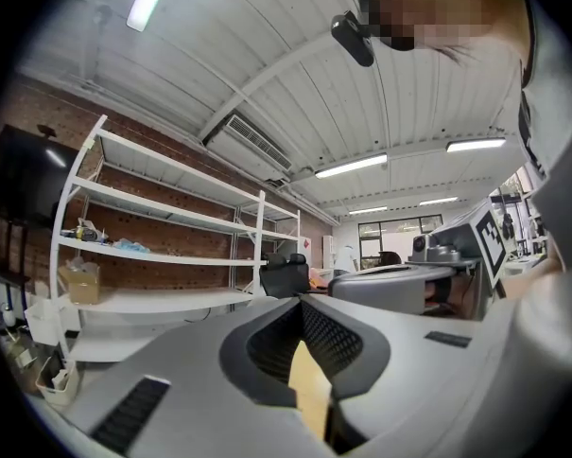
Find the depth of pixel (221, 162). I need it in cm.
186 cm

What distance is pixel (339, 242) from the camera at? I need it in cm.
507 cm

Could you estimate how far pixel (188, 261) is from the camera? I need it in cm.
105 cm

